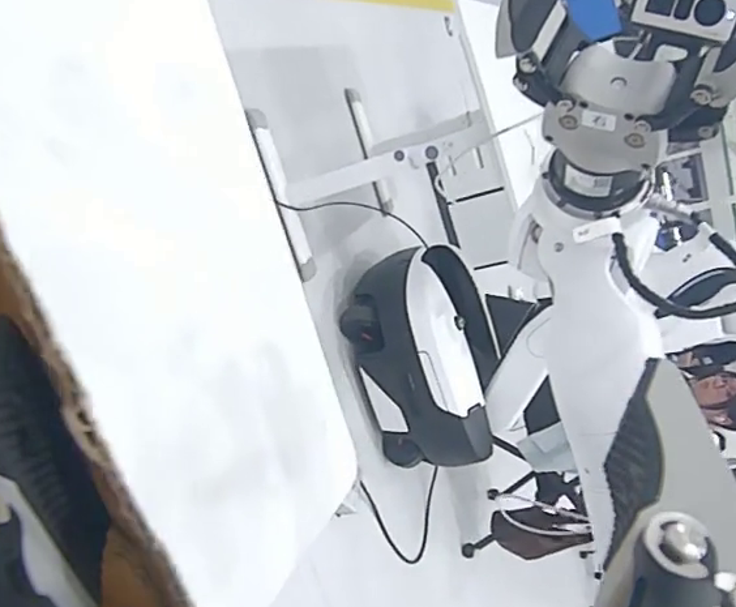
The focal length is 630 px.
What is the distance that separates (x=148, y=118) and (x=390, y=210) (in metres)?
2.022

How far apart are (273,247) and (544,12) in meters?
0.351

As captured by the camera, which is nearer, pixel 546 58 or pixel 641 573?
pixel 641 573

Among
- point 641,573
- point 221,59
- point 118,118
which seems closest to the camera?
point 641,573

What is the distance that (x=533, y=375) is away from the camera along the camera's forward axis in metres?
1.946

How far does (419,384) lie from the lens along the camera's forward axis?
6.018 feet

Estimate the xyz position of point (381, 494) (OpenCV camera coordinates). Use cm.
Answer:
(4.9, 62.3, 201.4)

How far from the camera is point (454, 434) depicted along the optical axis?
1.880 m

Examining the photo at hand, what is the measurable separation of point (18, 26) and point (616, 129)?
1.234ft

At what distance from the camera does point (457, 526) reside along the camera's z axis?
2.444 metres

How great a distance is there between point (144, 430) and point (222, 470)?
9.0 centimetres

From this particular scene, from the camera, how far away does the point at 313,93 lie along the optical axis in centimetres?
211.2

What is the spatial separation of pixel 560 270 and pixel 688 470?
375 millimetres

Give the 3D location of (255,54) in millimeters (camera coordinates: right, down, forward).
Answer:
(-330, -732, 1840)

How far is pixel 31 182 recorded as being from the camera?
380mm

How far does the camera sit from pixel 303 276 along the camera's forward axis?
183.3 cm

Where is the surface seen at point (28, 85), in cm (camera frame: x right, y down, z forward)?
(-21.8, -14.1, 39.0)

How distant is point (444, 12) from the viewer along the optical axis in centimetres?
358.8

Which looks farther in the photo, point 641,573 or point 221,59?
point 221,59

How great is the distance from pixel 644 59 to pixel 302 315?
39.7 centimetres

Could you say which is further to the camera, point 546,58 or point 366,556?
point 366,556

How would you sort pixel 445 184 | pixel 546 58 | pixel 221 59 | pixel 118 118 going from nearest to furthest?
1. pixel 546 58
2. pixel 118 118
3. pixel 221 59
4. pixel 445 184

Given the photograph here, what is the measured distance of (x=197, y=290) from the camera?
20.05 inches
